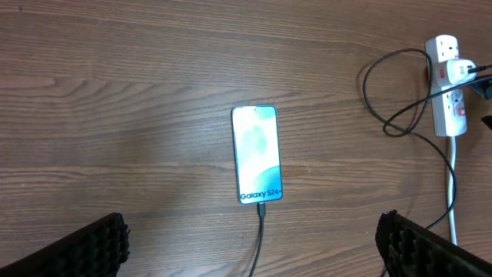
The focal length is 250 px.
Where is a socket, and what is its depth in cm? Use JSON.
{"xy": [441, 46], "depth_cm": 50.3}
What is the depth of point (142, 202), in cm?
36.9
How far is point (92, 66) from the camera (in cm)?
35.6
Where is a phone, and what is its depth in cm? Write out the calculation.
Location: (258, 170)
Opposite edges: (253, 106), (261, 202)
Apparent size = sqrt((261 - 253)**2 + (202 - 106)**2) = 96 px
Physical size ~ 15.7 cm
Depth = focal length * physical size / apparent size = 250 * 15.7 / 96 = 40.9 cm
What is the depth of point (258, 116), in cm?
41.1
